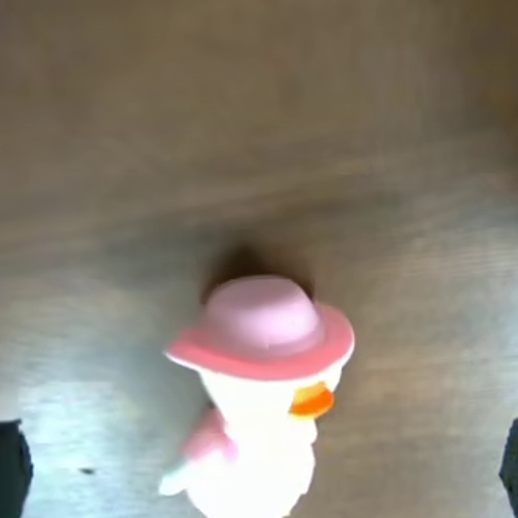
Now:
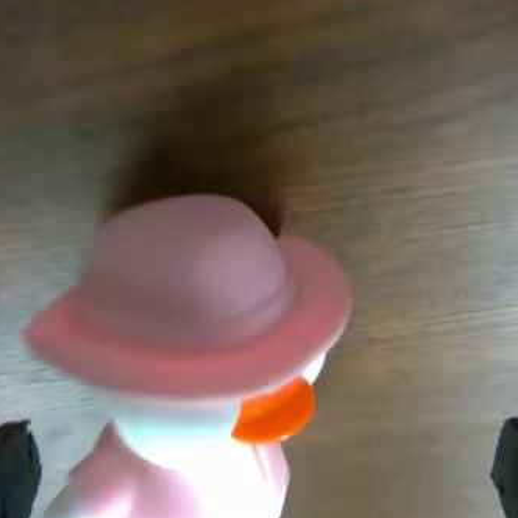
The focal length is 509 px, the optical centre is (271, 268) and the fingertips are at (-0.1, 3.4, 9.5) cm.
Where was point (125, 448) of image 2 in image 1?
[218, 426]
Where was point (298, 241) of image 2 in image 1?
[325, 304]
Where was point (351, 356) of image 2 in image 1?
[357, 382]
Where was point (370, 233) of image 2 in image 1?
[368, 302]
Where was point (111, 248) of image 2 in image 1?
[217, 303]
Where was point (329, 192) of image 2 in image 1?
[343, 277]
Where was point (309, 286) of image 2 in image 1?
[332, 329]
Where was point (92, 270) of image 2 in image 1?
[207, 320]
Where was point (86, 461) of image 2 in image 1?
[193, 435]
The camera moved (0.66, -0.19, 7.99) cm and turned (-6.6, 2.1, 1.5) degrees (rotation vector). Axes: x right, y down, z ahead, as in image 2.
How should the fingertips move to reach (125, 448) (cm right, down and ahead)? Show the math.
In image 1: (218, 426)
Lens distortion: small
Without the rotation = (218, 426) rotated by (6.6, -2.1, -1.5) degrees = (204, 366)
Disparity in y = 366 - 448 = -82 px
Pixels from centre = 366 - 268 = 98 px
Depth = (focal length · move down - pixels from centre · move ahead) / disparity = (509 · (-0.19) - 98 · 7.99) / (-82) = (-96.71 - 783.02) / (-82) = -879.73 / (-82) = 10.7 cm
Right of the camera = (x - centre x) · depth / focal length = (125 - 271) · 10.7 / 509 = -3.1 cm
Down from the camera = (y - centre y) · depth / focal length = (448 - 268) · 10.7 / 509 = 3.8 cm
From the fingertips = (right, down, depth) - fingertips = (-3.1, 3.8, 10.7) - (-0.1, 3.4, 9.5) = (-3.0, 0.4, 1.2) cm
Is that point where the fingertips would close? maybe
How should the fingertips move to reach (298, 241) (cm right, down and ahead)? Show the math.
In image 1: (325, 304)
Lens distortion: small
Without the rotation = (325, 304) rotated by (6.6, -2.1, -1.5) degrees = (306, 244)
Disparity in x = 306 - 298 = 8 px, too small to triangulate
Depth ≈ 12.5 cm
Right of the camera = (x - centre x) · depth / focal length = (298 - 271) · 12.5 / 509 = 0.7 cm
Down from the camera = (y - centre y) · depth / focal length = (241 - 268) · 12.5 / 509 = -0.7 cm
From the fingertips = (right, down, depth) - fingertips = (0.7, -0.7, 12.5) - (-0.1, 3.4, 9.5) = (0.8, -4.1, 3.0) cm
Is that point where the fingertips would close? no
